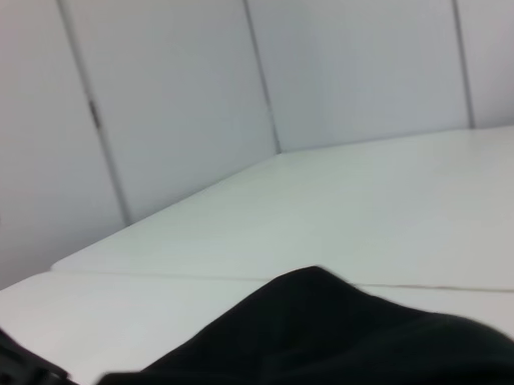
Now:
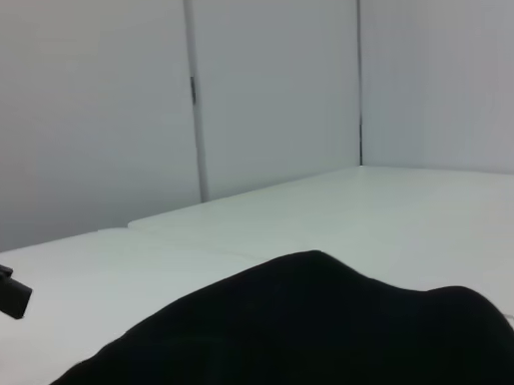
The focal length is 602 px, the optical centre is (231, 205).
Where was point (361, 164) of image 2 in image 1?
[279, 151]
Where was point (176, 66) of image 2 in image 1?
[69, 94]
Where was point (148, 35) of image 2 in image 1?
[32, 69]
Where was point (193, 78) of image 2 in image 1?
[92, 103]
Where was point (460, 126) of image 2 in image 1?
[362, 98]
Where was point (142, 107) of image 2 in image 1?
[42, 142]
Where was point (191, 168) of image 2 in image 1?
[108, 193]
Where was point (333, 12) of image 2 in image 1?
[218, 10]
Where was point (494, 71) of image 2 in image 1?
[381, 40]
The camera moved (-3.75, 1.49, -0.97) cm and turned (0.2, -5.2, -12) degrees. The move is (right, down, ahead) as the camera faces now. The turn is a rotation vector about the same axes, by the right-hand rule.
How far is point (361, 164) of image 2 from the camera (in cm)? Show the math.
Match in image 1: (279, 151)
Lens distortion: small
Without the rotation = (279, 151) rotated by (-0.2, 5.2, 12) degrees = (344, 169)
Shift in x = 344 - 361 = -17 px
Pixels from centre = 344 - 231 = 113 px
Depth = (focal length · move right - pixels from centre · move ahead) / shift = (602 · (-3.75) - 113 · (-0.97)) / (-17) = (-2257.5 - (-109.61)) / (-17) = -2147.89 / (-17) = 126.3 cm
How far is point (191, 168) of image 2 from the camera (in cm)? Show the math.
Match in image 1: (108, 193)
Lens distortion: small
Without the rotation = (108, 193) rotated by (-0.2, 5.2, 12) degrees = (169, 176)
Shift in x = 169 - 191 = -22 px
Pixels from centre = 169 - 231 = -62 px
Depth = (focal length · move right - pixels from centre · move ahead) / shift = (602 · (-3.75) - (-62) · (-0.97)) / (-22) = (-2257.5 - 60.14) / (-22) = -2317.64 / (-22) = 105.3 cm
